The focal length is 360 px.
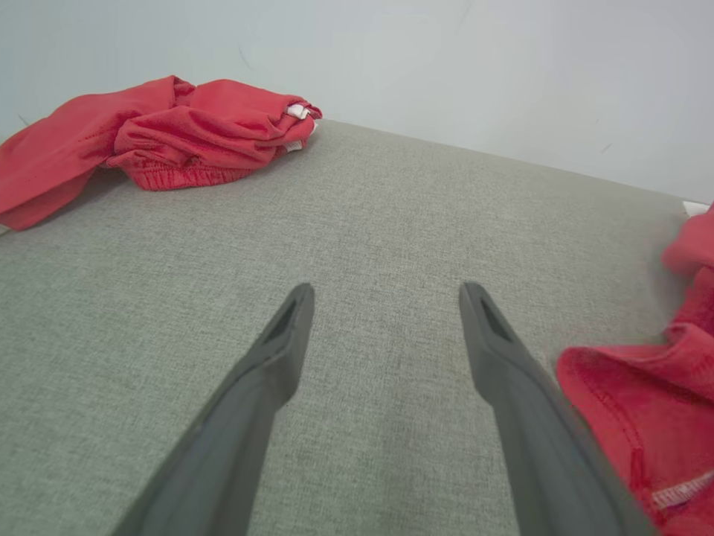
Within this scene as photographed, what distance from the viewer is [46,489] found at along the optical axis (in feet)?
0.44

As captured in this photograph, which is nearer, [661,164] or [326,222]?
[326,222]

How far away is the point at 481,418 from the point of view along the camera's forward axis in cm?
15.9

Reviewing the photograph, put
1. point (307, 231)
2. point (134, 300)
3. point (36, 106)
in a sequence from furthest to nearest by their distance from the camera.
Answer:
point (36, 106)
point (307, 231)
point (134, 300)

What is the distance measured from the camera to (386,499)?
13.7cm

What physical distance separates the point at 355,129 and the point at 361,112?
7.74 inches

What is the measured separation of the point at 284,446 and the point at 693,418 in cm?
19.4

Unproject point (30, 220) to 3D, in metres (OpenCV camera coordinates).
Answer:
(-0.202, -0.029, 0.230)

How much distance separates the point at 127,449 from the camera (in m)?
0.14

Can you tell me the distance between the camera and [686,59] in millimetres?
462

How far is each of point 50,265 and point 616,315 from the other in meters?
0.34

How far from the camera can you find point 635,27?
45.8 cm

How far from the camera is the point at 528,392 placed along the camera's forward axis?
2.68 inches

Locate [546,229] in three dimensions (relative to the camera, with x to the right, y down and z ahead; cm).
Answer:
(14.9, -3.0, 27.2)

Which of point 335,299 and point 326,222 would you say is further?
point 326,222

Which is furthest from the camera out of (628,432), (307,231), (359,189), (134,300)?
(359,189)

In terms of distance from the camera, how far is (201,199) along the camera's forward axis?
26.5 centimetres

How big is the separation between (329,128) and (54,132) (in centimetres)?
24.5

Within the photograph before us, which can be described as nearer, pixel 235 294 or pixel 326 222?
pixel 235 294

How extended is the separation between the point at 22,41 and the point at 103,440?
81.5cm

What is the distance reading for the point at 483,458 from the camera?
0.15m

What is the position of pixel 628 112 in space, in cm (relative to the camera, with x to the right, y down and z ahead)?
(41.2, -23.7, 51.4)

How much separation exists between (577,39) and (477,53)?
0.451 ft
